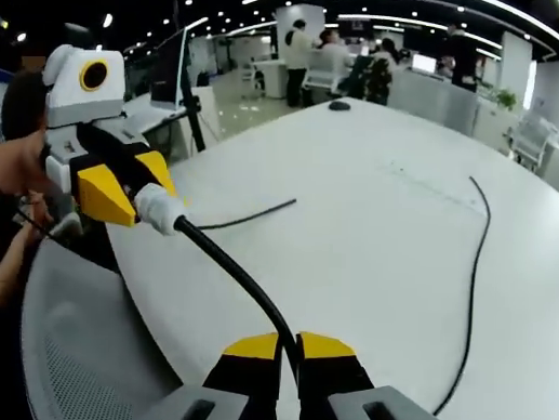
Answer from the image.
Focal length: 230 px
In the actual world, the spot at (x=271, y=197) is how far from the spot at (x=245, y=77)? -> About 474.4 cm apart.
I need to know: is the spot at (x=271, y=197) over 60 cm from the camera? Return a boolean. -> false
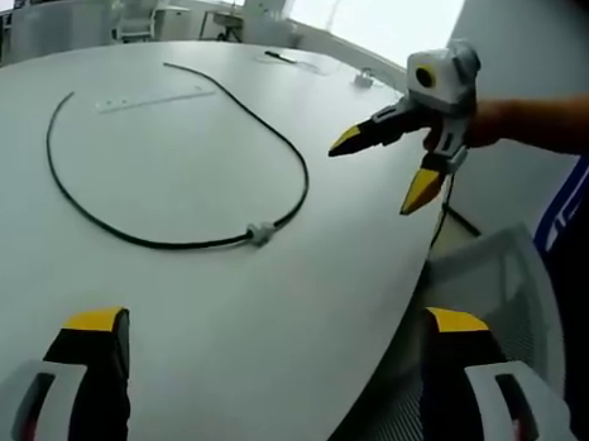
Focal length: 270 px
In the actual world, the spot at (x=345, y=289) is how far from the spot at (x=397, y=393)? -> About 13.7 cm apart.
I need to know: is the spot at (x=397, y=393) over 38 cm from the camera? Return a boolean. -> false
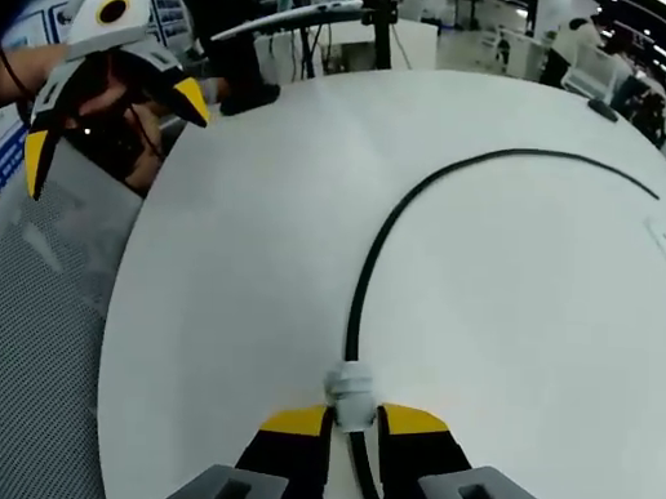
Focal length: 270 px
In the actual world, the spot at (x=307, y=253) is how far from the spot at (x=252, y=381)? -> About 8.9 cm apart.
I need to know: is the spot at (x=252, y=381) over 30 cm from the camera? Return a boolean. -> false
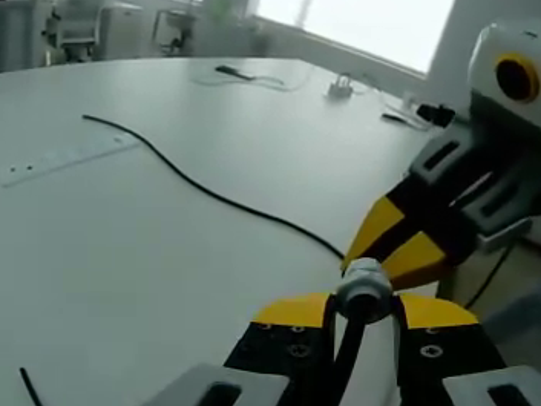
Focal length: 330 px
In the actual world, the spot at (x=301, y=13) is how far from the spot at (x=147, y=359)? -> About 282.1 cm apart.
I need to know: is the spot at (x=147, y=236) over 56 cm from the camera? Return a boolean. -> false
